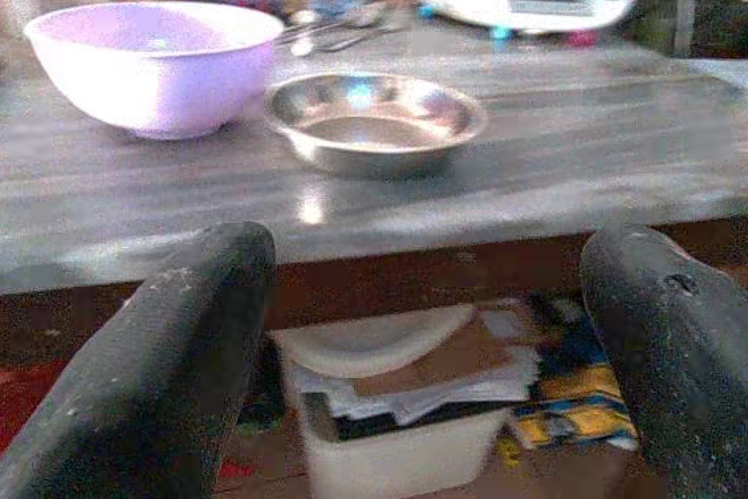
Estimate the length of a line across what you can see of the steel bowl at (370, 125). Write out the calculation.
Physical size ≈ 12.5 cm
Edge pixels: (271, 125), (484, 125)
Size in pixels = 484 - 271 = 213 px
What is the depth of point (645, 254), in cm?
8.2
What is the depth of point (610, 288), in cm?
8.7
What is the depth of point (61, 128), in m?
0.343
